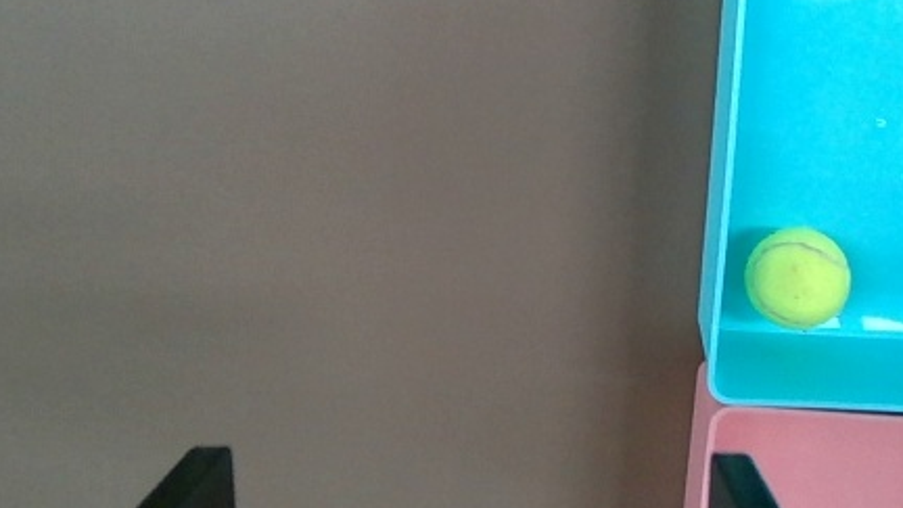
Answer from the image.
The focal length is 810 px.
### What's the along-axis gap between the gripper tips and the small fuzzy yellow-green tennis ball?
The small fuzzy yellow-green tennis ball is 33.5 centimetres ahead.

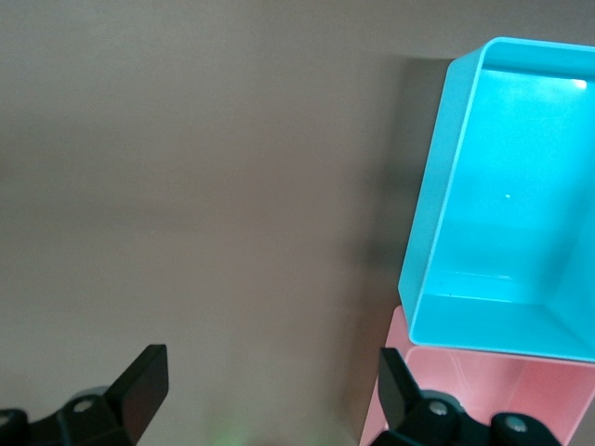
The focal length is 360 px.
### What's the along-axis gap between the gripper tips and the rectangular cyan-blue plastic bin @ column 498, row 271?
The rectangular cyan-blue plastic bin is 32.0 centimetres ahead.

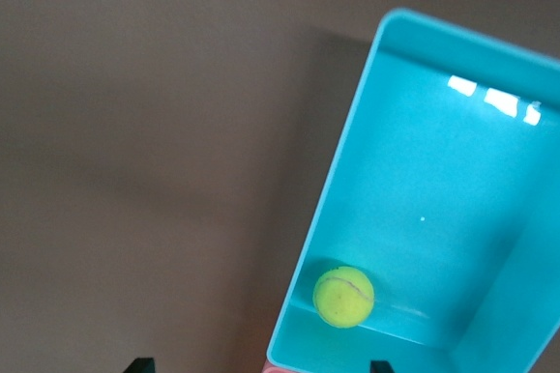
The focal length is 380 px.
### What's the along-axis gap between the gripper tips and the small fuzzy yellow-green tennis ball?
The small fuzzy yellow-green tennis ball is 20.3 centimetres ahead.

